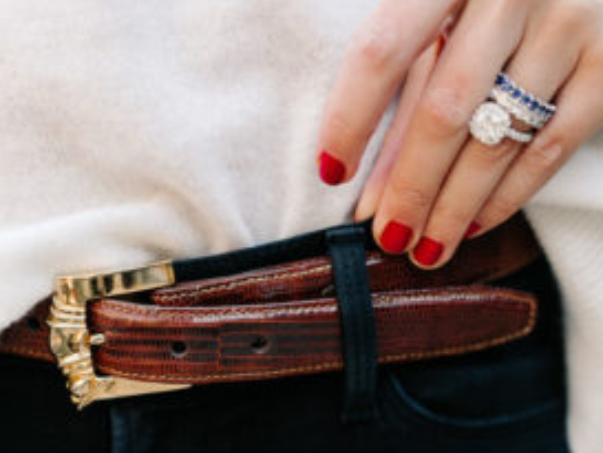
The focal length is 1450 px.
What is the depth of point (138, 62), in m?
0.457
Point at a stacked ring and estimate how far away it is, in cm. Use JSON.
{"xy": [506, 113], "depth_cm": 43.6}
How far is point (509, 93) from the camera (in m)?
0.434
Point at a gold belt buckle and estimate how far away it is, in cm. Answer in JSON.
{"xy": [82, 339], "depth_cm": 44.8}
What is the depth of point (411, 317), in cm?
46.4
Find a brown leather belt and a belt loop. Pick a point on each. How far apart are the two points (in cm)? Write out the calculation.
Brown leather belt: pixel (270, 317), depth ≈ 44.8 cm
Belt loop: pixel (354, 319), depth ≈ 45.5 cm
Gap in the image plane ≈ 2.6 cm
Depth gap = 45.5 − 44.8 = 0.7 cm
Distance = √(gap in the image plane² + depth gap²) = √(2.6² + 0.7²) = 2.7 cm
